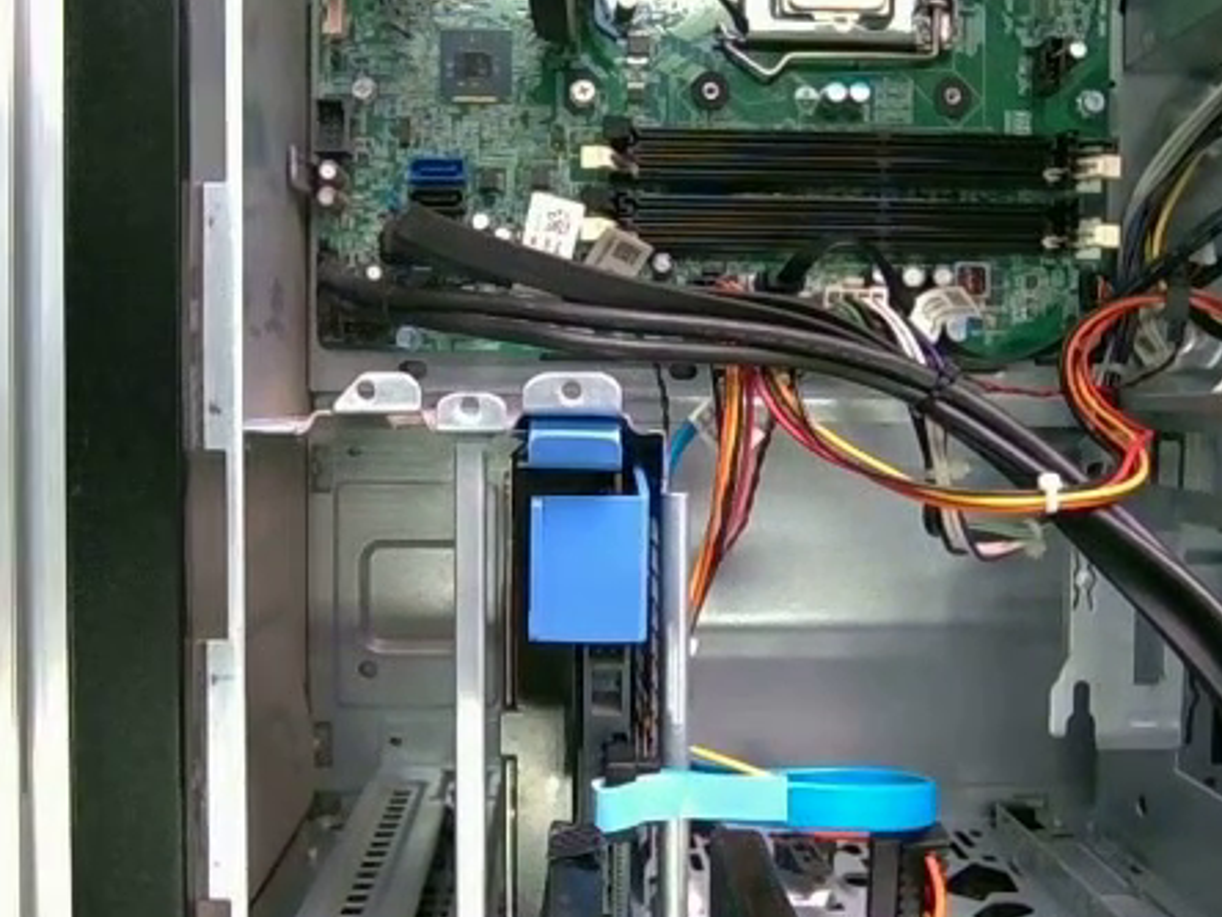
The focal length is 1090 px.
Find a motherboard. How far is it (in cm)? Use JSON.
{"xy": [659, 23], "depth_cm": 33.0}
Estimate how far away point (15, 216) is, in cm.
34.1
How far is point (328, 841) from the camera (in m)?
0.33
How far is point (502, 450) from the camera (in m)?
0.22
